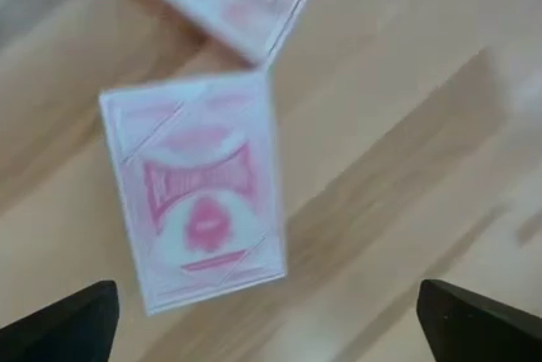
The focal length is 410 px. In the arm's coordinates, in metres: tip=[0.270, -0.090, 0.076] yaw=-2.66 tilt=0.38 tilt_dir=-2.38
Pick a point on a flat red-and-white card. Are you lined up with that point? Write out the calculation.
Flat red-and-white card: pixel (194, 188)
Spot straight below the gripper: (203, 234)
Error right in the image: about -0.004 m
Error up in the image: about 0.020 m
Image right, in the arm's axes = (cos(yaw), sin(yaw)) = (cos(-2.66), sin(-2.66)) = (-0.886, -0.463)
Image up, in the arm's axes = (-sin(yaw), cos(yaw)) = (0.463, -0.886)
Move = error right * image right + error up * image up = -0.004 * (-0.886, -0.463) + 0.020 * (0.463, -0.886) = (0.013, -0.016) m
Target = tip + move = (0.270, -0.090) + (0.013, -0.016) = (0.283, -0.106) m
Length of the move = sqrt(0.013^2 + (-0.016)^2) = 0.021 m
Lined up (within 0.02 m)? 0.021 >= 0.02, so no
